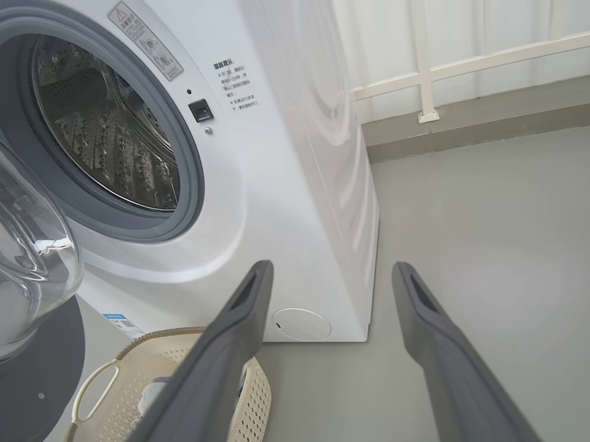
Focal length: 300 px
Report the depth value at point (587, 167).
Close to 0.634 m.
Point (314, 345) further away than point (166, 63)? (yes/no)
yes
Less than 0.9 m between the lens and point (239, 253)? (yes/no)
yes
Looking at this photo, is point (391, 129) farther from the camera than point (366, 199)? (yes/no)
yes
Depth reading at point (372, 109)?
1.053 m.
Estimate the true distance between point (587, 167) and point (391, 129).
Estimated: 0.559 m.
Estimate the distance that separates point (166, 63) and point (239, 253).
Straight line: 0.240 m.
